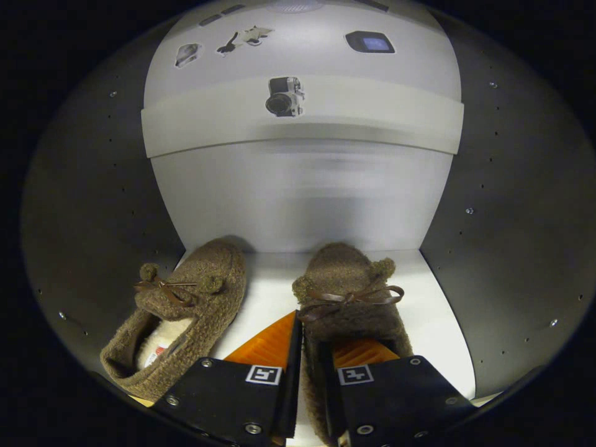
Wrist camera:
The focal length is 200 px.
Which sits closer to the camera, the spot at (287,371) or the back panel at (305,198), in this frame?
Should be the spot at (287,371).
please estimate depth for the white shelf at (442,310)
Roughly 159mm.
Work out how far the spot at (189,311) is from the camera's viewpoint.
Around 120mm.
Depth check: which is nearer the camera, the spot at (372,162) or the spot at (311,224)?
It's the spot at (372,162).
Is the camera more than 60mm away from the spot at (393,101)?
yes
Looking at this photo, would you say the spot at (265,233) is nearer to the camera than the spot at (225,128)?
no
